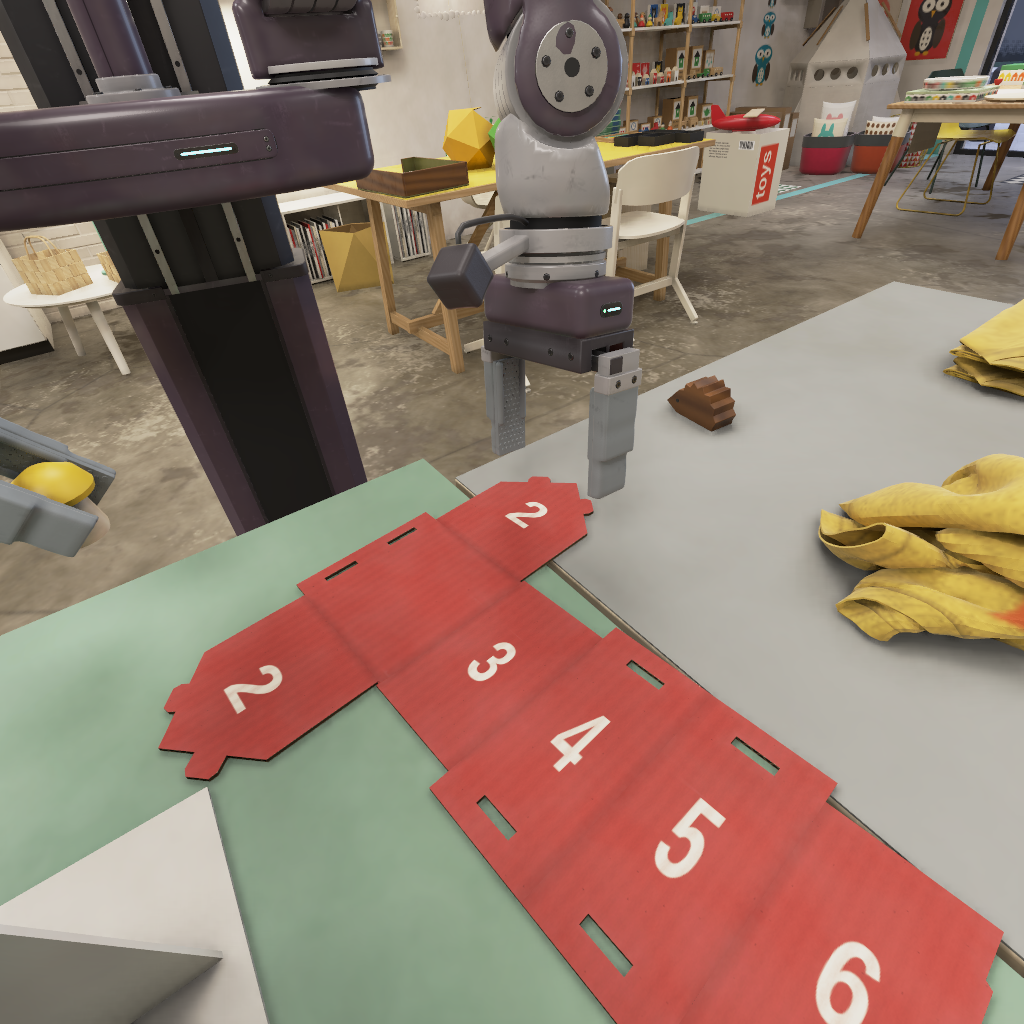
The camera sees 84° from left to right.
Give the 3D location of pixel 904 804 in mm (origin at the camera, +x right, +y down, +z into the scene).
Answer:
(193, 144, 277)

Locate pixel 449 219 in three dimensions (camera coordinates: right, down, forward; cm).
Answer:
(-51.3, -239.9, 461.6)

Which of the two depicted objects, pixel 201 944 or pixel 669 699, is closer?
pixel 201 944

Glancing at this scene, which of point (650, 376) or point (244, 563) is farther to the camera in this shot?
point (650, 376)

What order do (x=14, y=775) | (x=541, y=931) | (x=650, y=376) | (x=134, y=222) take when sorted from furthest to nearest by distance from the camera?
(x=650, y=376) → (x=134, y=222) → (x=14, y=775) → (x=541, y=931)

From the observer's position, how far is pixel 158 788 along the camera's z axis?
0.31m

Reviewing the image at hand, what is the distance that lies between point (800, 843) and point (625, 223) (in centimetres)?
293.7

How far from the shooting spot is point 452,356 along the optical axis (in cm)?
256.2

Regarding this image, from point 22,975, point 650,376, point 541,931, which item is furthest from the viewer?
point 650,376

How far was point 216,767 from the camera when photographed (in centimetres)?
31.6

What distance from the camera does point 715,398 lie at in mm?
546

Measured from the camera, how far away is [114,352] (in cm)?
281.9

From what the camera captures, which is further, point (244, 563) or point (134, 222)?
point (134, 222)

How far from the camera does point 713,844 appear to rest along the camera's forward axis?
267 mm

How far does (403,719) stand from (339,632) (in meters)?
0.09

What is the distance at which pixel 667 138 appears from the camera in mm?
2728

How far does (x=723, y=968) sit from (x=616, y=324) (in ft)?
1.05

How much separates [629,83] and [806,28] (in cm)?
297.9

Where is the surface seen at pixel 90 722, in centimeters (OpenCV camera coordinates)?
(-26.1, 13.0, 34.8)

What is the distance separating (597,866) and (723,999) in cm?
6.5

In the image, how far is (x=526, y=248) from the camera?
32.2 cm

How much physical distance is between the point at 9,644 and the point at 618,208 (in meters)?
2.57

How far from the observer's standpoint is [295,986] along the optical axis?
239mm
